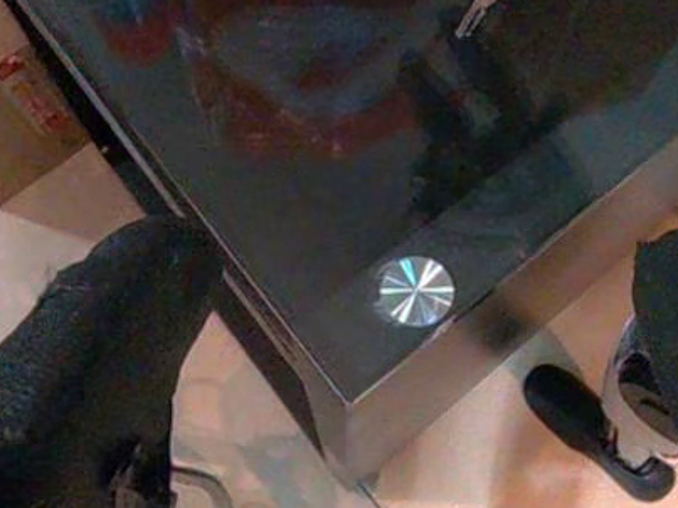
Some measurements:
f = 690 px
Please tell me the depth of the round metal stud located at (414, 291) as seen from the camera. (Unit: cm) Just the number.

27.2

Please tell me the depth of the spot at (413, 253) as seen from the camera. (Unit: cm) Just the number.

28.3

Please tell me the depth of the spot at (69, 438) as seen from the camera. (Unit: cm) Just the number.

6.5

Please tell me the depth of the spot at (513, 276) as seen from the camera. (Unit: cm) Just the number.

28.2

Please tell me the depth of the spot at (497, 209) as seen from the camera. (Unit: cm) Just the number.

28.9

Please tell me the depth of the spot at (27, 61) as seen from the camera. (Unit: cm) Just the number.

76.4

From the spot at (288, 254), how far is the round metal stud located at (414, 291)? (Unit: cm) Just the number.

5.5

